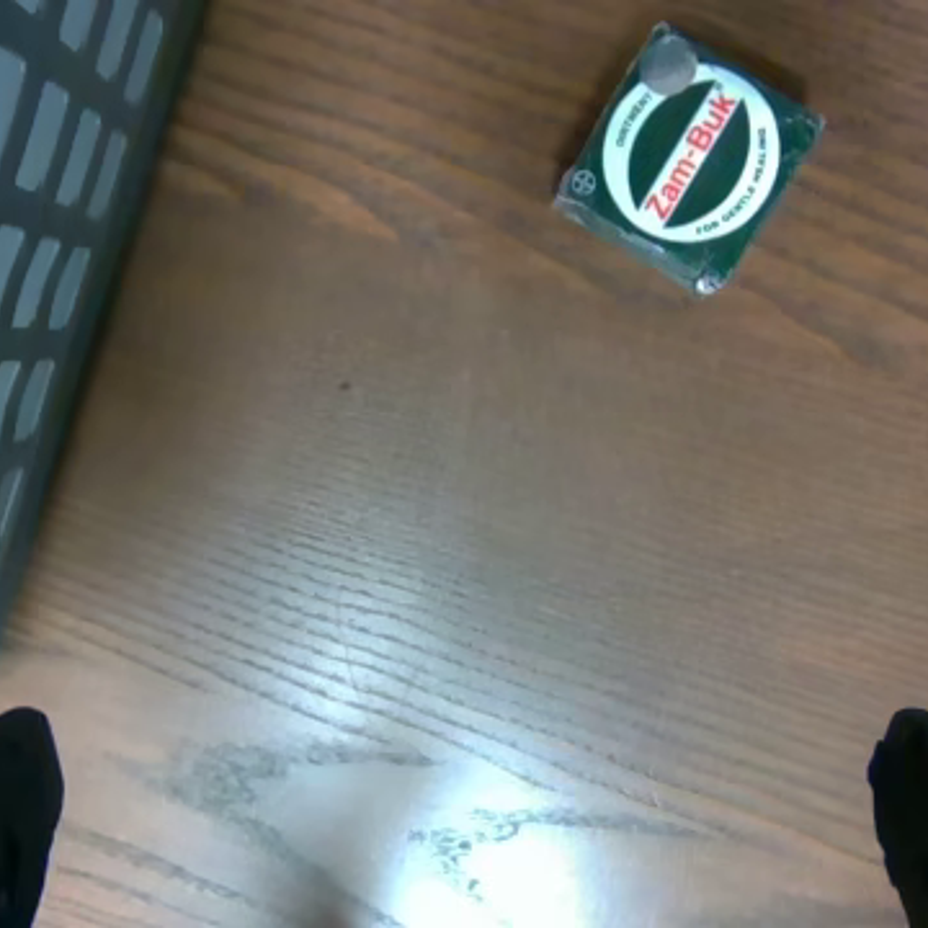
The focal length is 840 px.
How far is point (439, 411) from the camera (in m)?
0.303
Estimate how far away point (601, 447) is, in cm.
30.1
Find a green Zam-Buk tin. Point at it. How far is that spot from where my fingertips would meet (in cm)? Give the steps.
Where the fingertips would meet: at (449, 762), depth ≈ 9.5 cm
Green Zam-Buk tin: at (699, 143), depth ≈ 26.3 cm
Ahead = object depth - fingertip depth = 26.3 - 9.5 = 16.8 cm
Right of the fingertips ≈ 7.7 cm
Down from the fingertips ≈ -13.6 cm
Straight-line distance = sqrt(ahead^2 + right^2 + down^2) = sqrt(16.8^2 + 7.7^2 + (-13.6)^2) = 22.9 cm
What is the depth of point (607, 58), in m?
0.288
